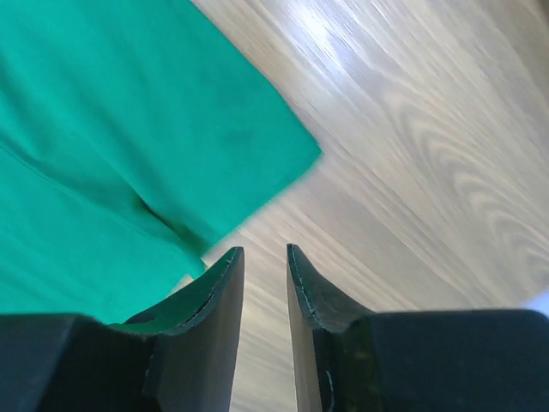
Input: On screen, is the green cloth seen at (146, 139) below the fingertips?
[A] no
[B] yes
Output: A
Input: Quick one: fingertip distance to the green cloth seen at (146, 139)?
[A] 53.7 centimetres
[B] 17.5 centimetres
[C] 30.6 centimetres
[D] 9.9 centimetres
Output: D
